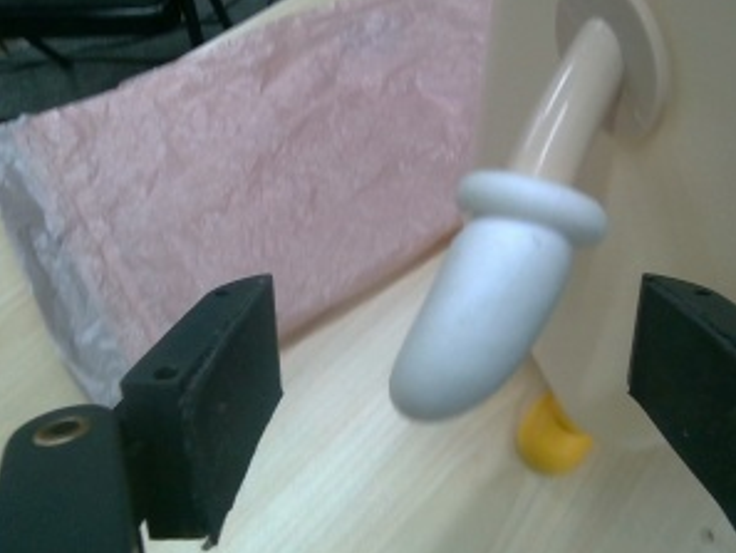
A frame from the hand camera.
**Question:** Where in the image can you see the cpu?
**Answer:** cpu not found

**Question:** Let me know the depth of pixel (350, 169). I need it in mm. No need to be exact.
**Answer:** 359

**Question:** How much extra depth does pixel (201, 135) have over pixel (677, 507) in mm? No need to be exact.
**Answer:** 113

